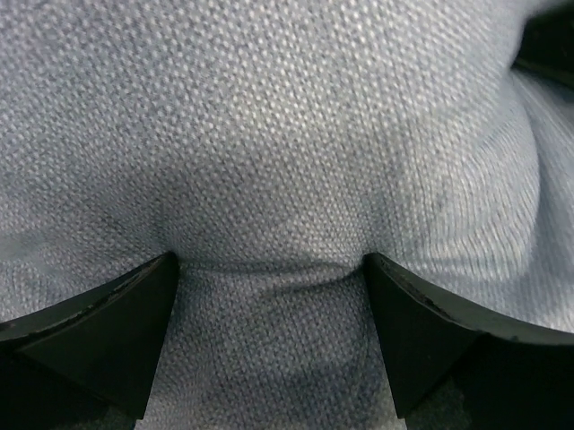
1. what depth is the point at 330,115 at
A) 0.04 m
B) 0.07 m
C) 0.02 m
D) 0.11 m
D
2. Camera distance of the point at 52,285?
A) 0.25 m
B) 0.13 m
B
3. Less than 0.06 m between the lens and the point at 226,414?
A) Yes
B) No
B
